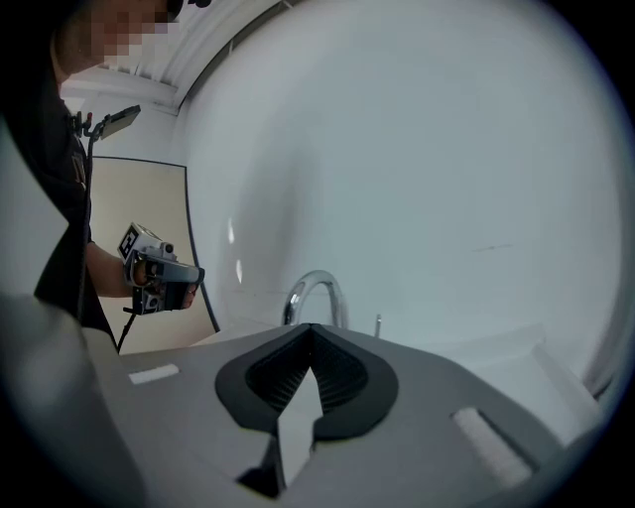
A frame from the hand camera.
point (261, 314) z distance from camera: 51.9 cm
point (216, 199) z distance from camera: 59.8 cm
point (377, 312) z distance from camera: 32.0 cm
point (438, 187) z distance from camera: 23.8 cm
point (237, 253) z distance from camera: 54.8 cm
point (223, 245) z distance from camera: 59.2 cm
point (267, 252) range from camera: 46.9 cm
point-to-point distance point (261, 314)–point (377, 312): 41.0 cm
